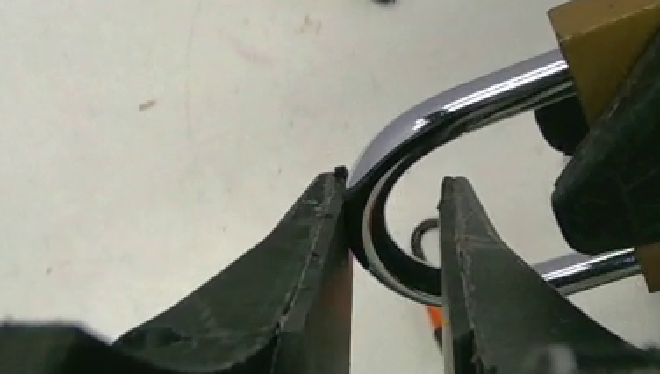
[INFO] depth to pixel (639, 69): 9 centimeters
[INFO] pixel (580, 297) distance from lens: 49 centimeters
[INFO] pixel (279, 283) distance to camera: 9 centimeters
